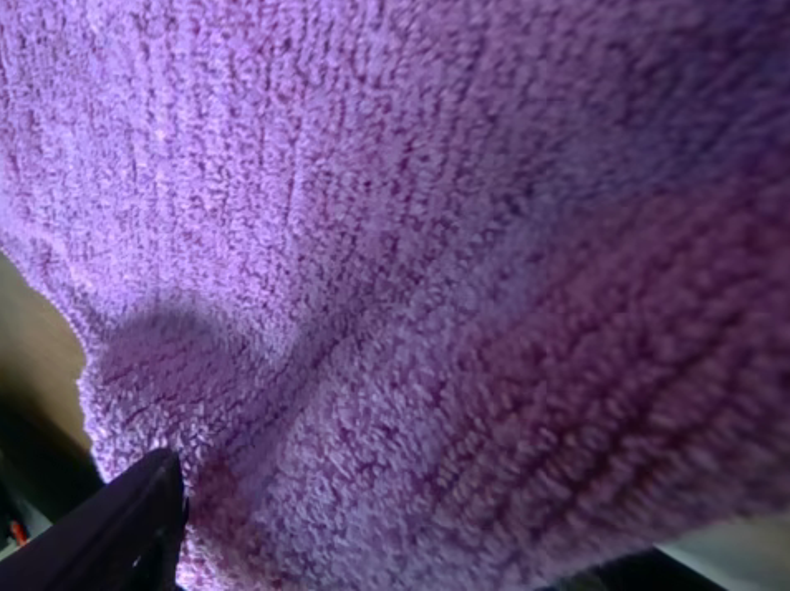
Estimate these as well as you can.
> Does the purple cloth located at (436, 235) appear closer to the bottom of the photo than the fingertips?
no
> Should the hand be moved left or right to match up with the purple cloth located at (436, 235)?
right
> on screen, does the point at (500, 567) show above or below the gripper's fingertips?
below
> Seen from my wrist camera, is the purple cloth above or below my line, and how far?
4.6 cm up
